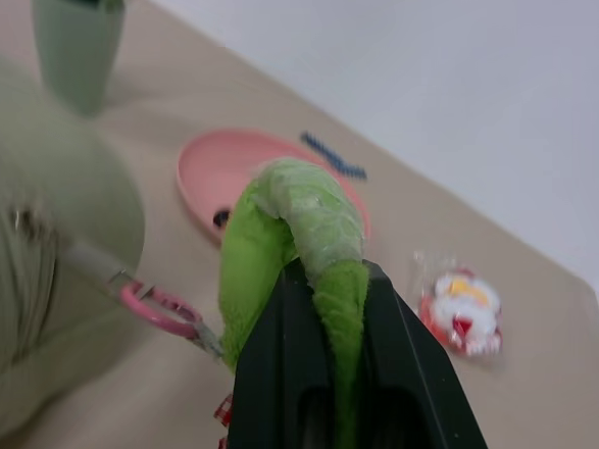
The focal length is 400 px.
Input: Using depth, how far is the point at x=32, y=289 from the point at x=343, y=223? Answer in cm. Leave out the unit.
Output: 11.2
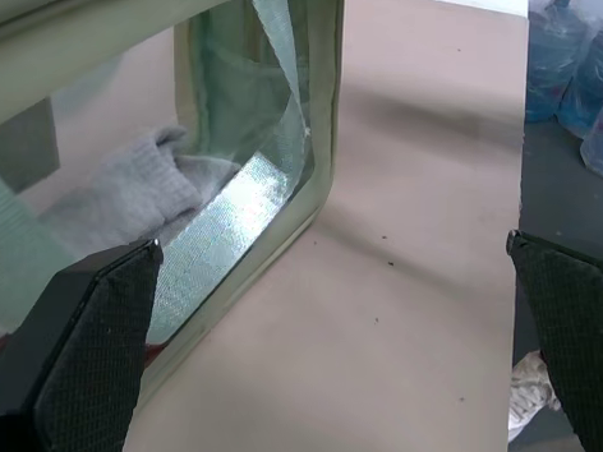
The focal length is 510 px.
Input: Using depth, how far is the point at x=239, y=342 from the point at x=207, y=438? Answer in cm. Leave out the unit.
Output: 4.5
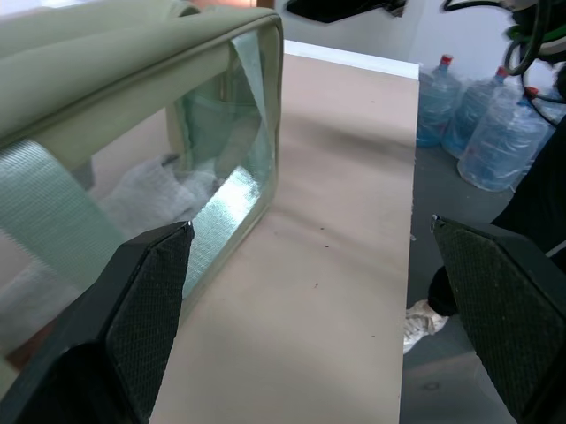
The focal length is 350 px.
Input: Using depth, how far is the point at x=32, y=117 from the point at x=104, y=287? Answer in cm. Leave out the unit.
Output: 6.4
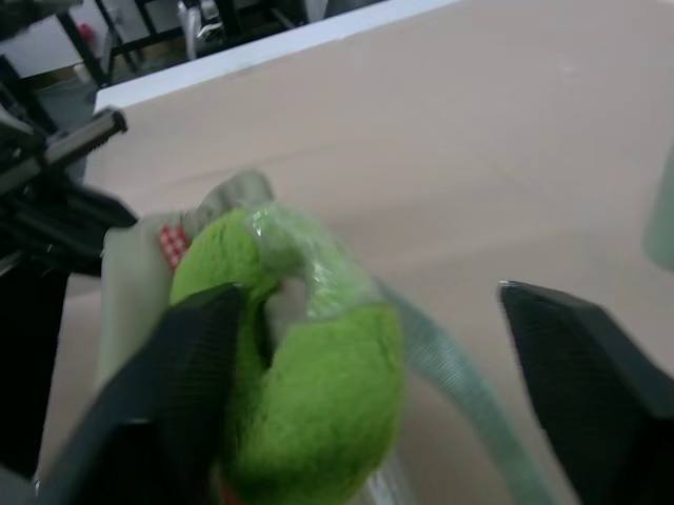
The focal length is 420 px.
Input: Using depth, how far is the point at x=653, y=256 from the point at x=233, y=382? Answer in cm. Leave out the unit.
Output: 27.2
